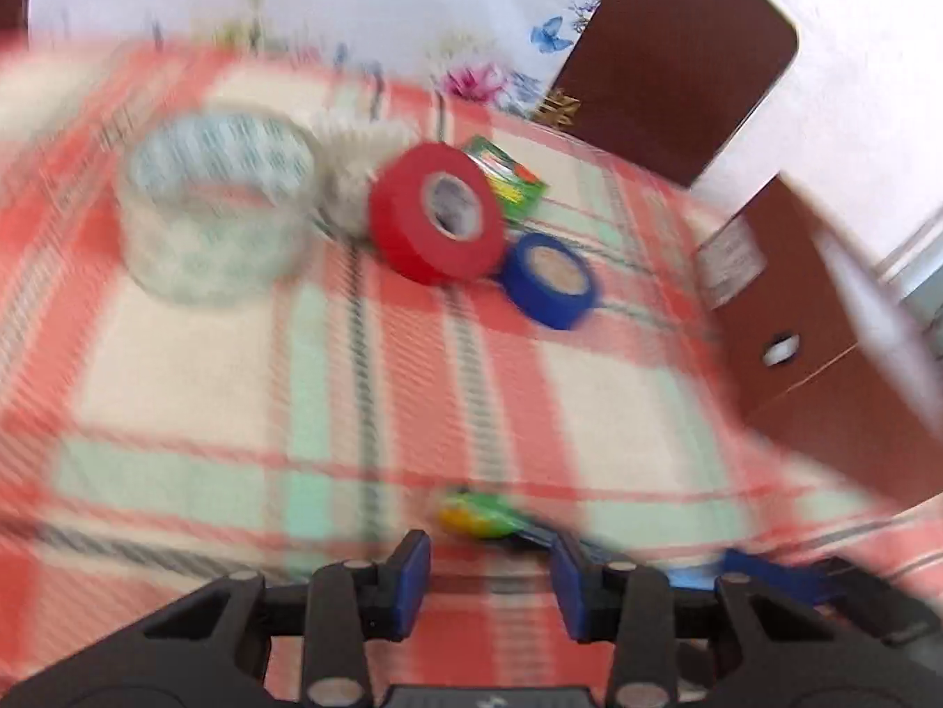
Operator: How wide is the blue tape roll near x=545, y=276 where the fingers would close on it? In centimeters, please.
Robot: 5cm
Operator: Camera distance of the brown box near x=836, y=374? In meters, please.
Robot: 0.24m
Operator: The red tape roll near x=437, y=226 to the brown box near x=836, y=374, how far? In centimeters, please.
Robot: 23cm
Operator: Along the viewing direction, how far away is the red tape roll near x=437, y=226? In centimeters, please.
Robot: 22cm
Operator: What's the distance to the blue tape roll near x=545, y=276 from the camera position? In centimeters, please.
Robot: 26cm
